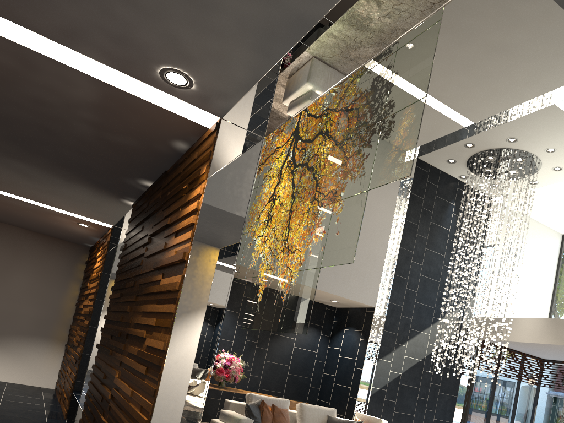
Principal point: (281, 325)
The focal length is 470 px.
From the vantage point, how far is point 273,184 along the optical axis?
205 inches

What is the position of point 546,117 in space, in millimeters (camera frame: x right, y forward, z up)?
(4069, 7318, 3214)

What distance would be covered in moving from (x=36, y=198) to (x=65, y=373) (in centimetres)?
292

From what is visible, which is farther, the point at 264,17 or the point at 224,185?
the point at 224,185

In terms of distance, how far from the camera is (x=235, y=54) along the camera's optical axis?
2.30 meters

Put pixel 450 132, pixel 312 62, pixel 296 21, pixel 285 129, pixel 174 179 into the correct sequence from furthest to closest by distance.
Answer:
pixel 450 132, pixel 285 129, pixel 174 179, pixel 312 62, pixel 296 21

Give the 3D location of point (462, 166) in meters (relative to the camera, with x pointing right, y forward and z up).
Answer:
(3.58, 9.39, 3.15)

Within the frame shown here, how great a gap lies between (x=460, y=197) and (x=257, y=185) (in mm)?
6078

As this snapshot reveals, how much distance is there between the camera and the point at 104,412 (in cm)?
413

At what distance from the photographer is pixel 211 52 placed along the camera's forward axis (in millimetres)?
2325

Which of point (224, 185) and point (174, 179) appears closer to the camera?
point (224, 185)

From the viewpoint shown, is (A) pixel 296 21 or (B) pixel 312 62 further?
(B) pixel 312 62

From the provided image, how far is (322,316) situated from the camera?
10040 millimetres

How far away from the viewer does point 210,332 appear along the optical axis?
2978 mm

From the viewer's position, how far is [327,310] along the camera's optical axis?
10090 millimetres

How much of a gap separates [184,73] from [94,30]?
46 cm

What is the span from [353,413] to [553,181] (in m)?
5.94

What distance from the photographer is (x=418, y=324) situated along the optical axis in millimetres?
9582

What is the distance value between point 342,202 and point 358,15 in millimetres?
1994

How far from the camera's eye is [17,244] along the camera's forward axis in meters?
8.68

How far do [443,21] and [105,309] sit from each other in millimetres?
5817

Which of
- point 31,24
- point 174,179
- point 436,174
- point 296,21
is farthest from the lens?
point 436,174

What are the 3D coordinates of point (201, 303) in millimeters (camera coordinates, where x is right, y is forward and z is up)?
(-497, 2945, 139)
